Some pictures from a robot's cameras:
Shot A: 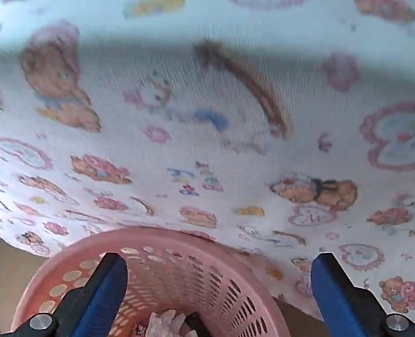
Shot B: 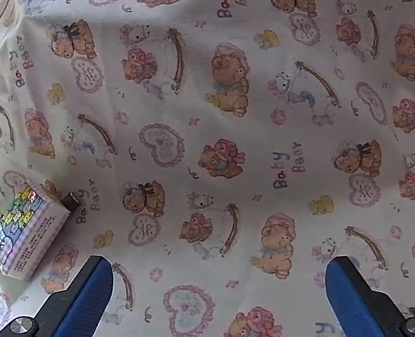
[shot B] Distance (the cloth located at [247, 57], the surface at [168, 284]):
15.7 centimetres
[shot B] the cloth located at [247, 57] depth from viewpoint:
19.6 centimetres
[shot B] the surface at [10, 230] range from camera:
22.2 centimetres
